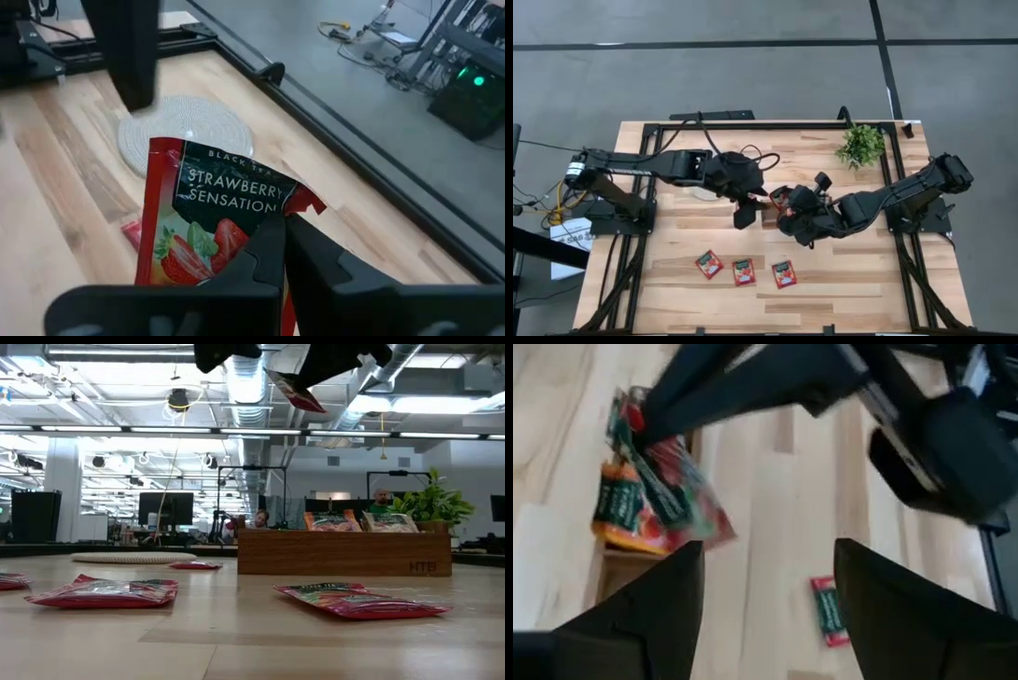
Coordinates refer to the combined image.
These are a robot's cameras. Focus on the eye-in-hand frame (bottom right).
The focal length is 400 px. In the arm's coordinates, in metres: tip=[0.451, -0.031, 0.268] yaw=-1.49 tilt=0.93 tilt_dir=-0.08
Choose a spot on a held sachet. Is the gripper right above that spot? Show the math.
Held sachet: at (671, 490)
Where the gripper would land: (681, 678)
Error right in the image ≈ -0.029 m
Error up in the image ≈ 0.033 m
Image right, in the arm's axes = (cos(yaw), sin(yaw)) = (cos(-1.49), sin(-1.49)) = (0.081, -0.997)
Image up, in the arm's axes = (-sin(yaw), cos(yaw)) = (0.997, 0.081)
Move = error right × image right + error up × image up = -0.029 × (0.081, -0.997) + 0.033 × (0.997, 0.081) = (0.031, 0.032) m
Goal = tip + move = (0.451, -0.031) + (0.031, 0.032) = (0.482, 0.001) m
Distance to move = √(0.031² + 0.032²) = 0.045 m
Lined up (within 0.02 m)? 0.045 ≥ 0.02, so no
